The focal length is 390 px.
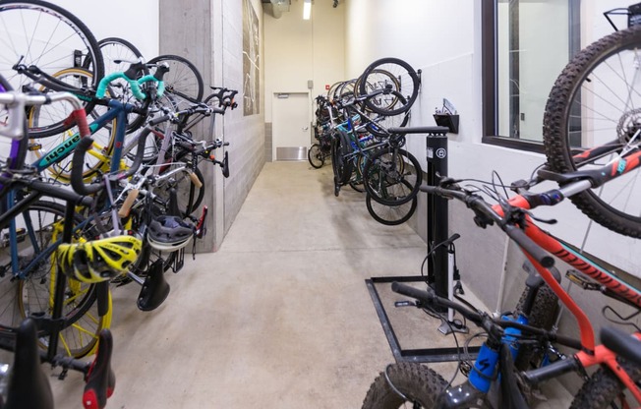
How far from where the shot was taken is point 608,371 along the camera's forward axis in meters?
0.94

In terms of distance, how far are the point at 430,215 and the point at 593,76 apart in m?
1.23

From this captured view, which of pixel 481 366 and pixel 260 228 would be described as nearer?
pixel 481 366

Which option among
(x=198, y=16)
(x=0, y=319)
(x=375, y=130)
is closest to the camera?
(x=0, y=319)

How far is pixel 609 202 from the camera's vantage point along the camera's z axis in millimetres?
1479

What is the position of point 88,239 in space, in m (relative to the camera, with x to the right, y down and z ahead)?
(-1.07, 0.16, 1.80)

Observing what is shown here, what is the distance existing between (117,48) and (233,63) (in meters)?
1.86

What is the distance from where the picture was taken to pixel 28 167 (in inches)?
51.2

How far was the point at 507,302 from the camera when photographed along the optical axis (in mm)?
2172

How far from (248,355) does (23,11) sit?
2.07 meters

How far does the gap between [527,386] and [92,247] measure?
1.36 metres

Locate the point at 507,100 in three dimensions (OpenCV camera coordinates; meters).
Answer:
(1.19, -0.66, 2.47)

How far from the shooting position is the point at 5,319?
181 cm

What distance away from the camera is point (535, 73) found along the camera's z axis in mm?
2232

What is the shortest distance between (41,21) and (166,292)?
5.36 ft

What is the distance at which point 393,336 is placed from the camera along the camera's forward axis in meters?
2.16

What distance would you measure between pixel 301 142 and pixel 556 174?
379 inches

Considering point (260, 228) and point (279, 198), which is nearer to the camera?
point (260, 228)

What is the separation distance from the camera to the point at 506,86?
2480 mm

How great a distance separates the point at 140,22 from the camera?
2.97 meters

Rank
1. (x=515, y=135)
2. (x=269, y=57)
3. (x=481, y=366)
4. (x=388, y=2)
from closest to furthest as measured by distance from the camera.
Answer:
(x=481, y=366), (x=515, y=135), (x=388, y=2), (x=269, y=57)

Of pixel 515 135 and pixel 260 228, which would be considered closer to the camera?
pixel 515 135

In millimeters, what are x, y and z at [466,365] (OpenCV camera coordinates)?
(617, 679, 1650)
